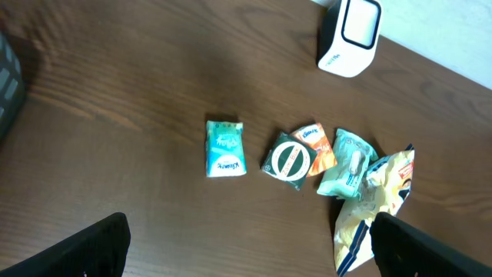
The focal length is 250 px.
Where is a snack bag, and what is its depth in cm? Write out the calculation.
Pixel: (310, 134)
Opposite edges: (306, 126), (322, 171)
Apparent span = √((322 − 306)² + (171 − 126)²) = 48 px
Real span ≈ 7.3 cm
Distance = focal length × real span ÷ apparent span = 250 × 7.3 ÷ 48 = 38.0 cm
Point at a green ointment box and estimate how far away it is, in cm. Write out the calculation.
Pixel: (289, 161)
Opposite edges: (270, 150), (308, 171)
Apparent span = √((308 − 270)² + (171 − 150)²) = 43 px
Real span ≈ 6.1 cm
Distance = focal length × real span ÷ apparent span = 250 × 6.1 ÷ 43 = 35.5 cm
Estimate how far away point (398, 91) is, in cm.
52.1
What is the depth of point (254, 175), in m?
0.371
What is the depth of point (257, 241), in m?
0.351
